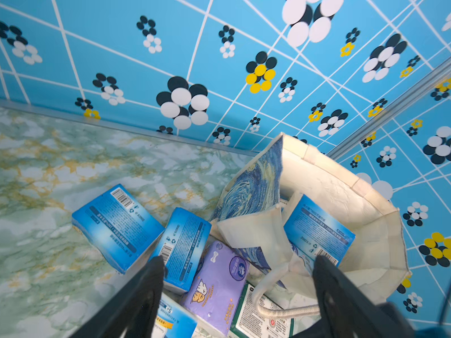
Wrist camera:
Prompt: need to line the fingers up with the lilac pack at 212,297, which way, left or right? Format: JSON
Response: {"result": "left"}

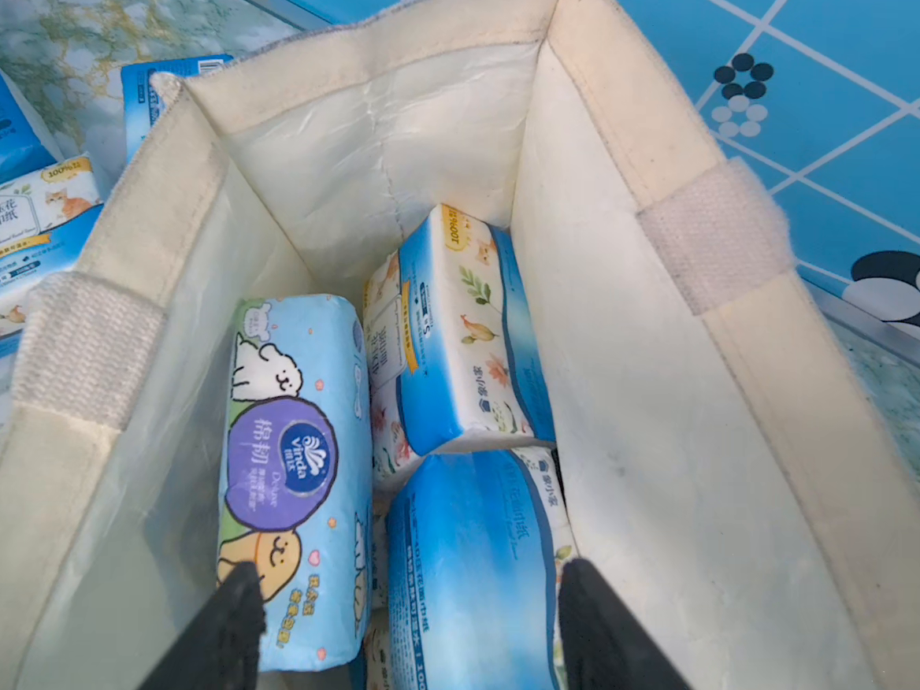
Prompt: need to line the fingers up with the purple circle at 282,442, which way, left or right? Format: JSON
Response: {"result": "left"}

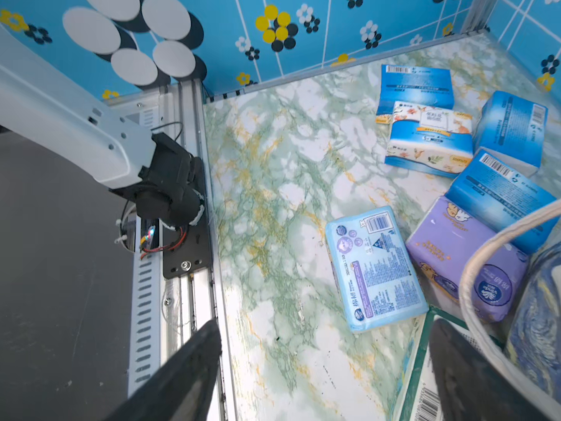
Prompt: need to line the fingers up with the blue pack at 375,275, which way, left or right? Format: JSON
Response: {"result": "right"}

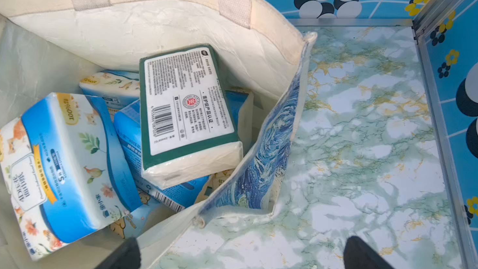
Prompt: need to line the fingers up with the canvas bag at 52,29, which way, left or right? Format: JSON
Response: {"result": "left"}

